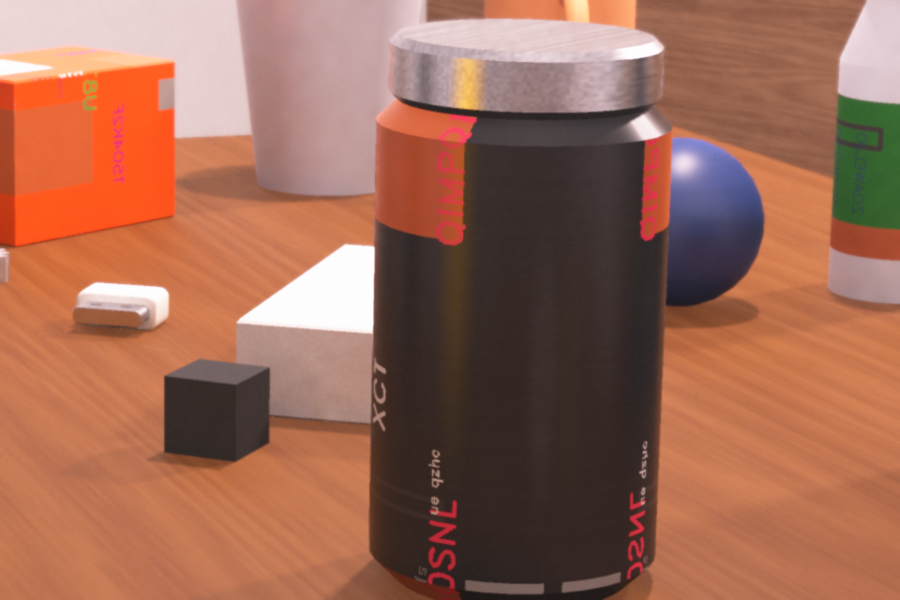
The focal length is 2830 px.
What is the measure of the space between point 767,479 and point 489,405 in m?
0.149

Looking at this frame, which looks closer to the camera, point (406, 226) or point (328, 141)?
point (406, 226)

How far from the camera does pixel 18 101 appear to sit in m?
1.015

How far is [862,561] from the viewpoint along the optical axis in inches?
27.00

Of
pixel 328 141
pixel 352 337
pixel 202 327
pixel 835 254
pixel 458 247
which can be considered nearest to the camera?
pixel 458 247

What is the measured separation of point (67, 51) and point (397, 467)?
48.9cm

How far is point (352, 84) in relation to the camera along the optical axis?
1128 mm

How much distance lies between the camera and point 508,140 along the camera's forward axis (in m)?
0.615

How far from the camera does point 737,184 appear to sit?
93.4cm

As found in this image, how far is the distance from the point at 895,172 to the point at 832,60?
3985 mm

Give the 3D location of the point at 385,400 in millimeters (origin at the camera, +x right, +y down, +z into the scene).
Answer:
(-15, 23, 646)

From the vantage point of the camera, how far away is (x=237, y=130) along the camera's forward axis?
17.320 ft

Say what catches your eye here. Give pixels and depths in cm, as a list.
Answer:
- plug [121,307]: 89.8 cm
- box [83,142]: 104.5 cm

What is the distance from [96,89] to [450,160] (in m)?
0.448

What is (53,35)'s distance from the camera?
4937mm

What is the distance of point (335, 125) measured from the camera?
1.132m

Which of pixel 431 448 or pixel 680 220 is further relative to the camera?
pixel 680 220

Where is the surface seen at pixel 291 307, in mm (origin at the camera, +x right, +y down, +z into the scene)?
(-46, 2, 816)
